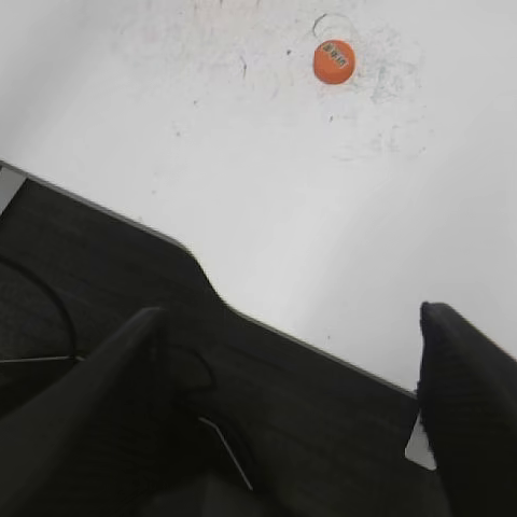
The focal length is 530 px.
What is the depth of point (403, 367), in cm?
30.9
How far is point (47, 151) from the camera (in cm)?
35.9
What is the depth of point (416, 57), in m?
0.38
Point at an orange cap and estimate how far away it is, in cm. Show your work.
Position in the image: (334, 56)
Opposite edges: (334, 40), (334, 83)
Span in the image = 83 - 40 = 43 px
Actual span ≈ 3.1 cm
Depth = focal length * actual span / span in the image = 530 * 3.1 / 43 = 38.2 cm
